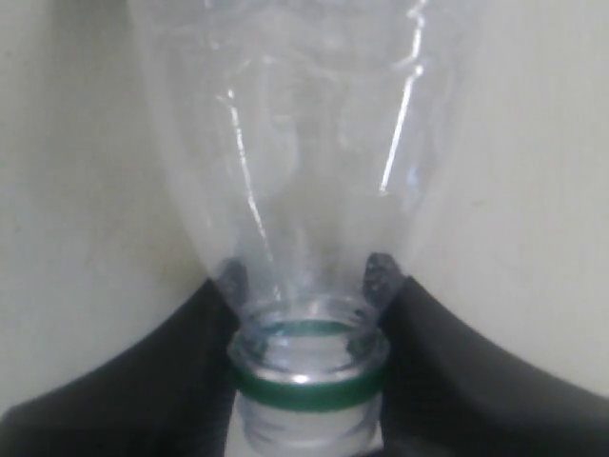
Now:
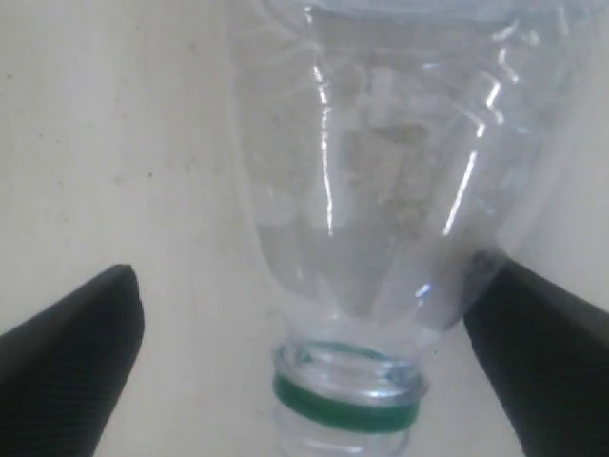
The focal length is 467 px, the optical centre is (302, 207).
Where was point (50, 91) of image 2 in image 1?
out of view
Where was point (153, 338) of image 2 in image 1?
out of view
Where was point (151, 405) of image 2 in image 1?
out of view
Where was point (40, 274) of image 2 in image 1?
out of view
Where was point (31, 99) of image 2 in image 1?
out of view
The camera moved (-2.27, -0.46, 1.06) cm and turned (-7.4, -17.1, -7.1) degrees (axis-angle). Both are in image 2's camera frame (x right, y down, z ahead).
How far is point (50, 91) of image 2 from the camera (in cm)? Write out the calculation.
In image 1: out of view, so can't triangulate
Estimated depth ≈ 14.6 cm
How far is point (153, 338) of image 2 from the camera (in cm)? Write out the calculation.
In image 1: out of view, so can't triangulate
Estimated depth ≈ 15.3 cm
